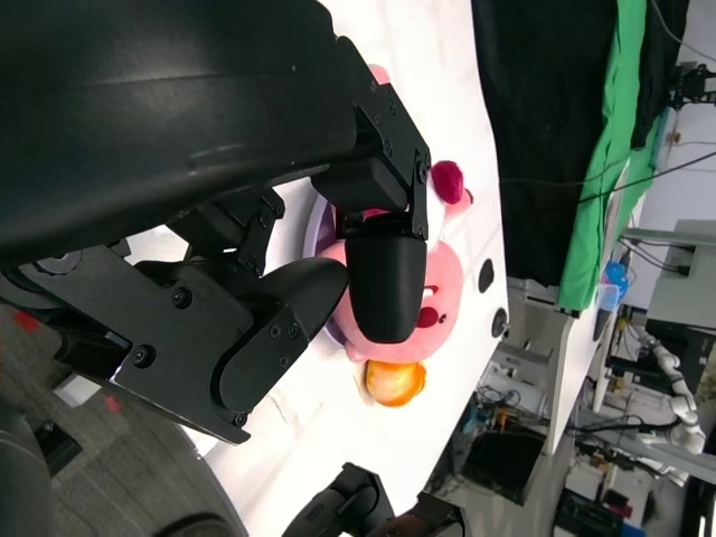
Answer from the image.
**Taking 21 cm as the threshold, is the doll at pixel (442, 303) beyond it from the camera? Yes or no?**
yes

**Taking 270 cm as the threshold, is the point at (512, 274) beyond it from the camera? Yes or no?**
no

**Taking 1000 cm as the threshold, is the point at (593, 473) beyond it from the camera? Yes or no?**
no

